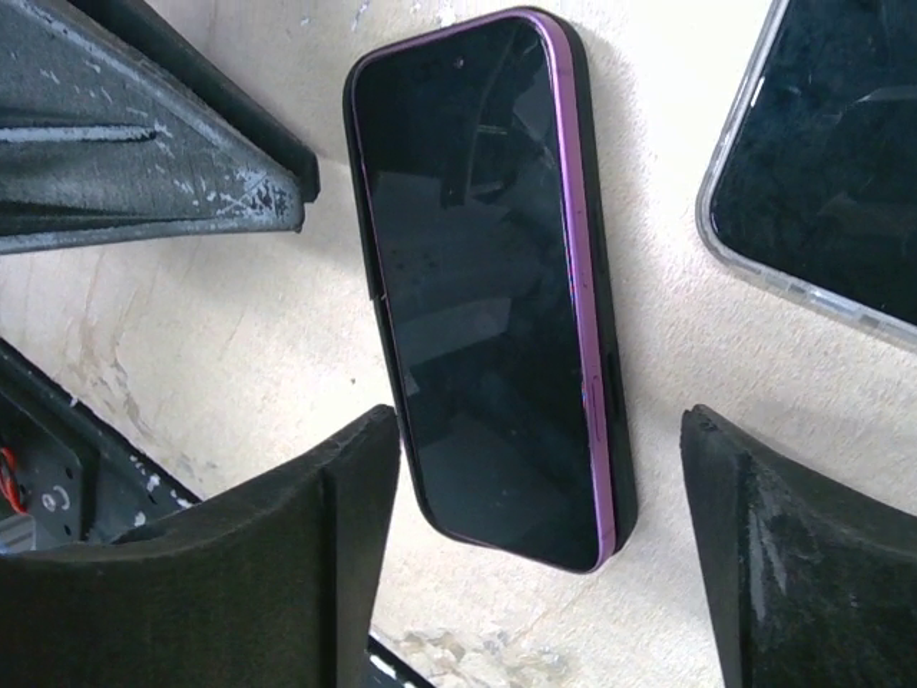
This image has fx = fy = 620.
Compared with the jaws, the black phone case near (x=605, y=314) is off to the right.
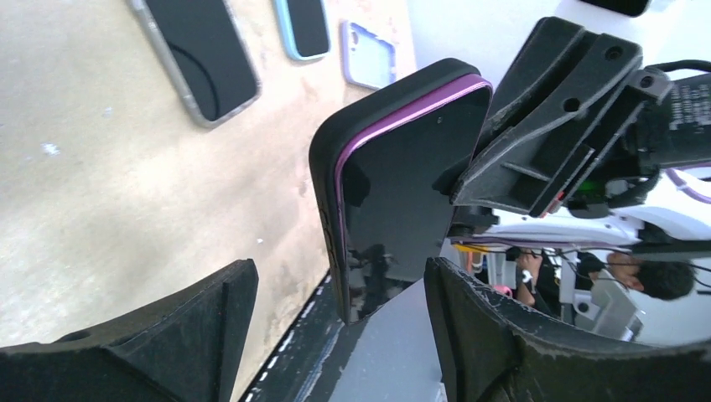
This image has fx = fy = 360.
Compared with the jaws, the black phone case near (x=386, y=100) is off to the right.
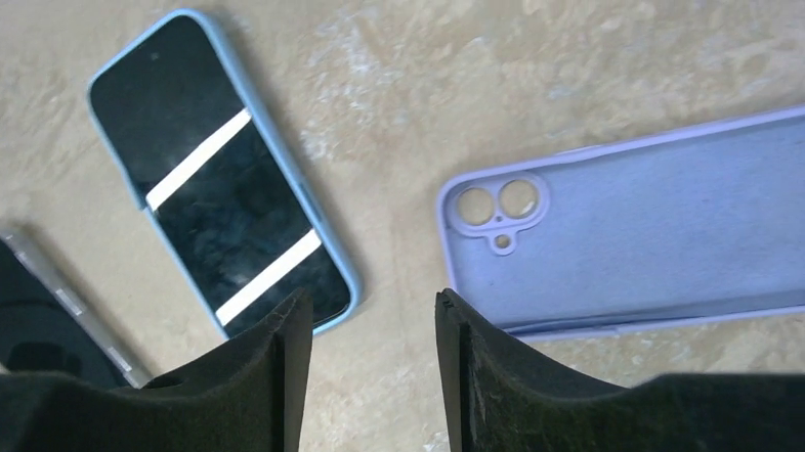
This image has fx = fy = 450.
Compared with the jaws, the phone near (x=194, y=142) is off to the left.
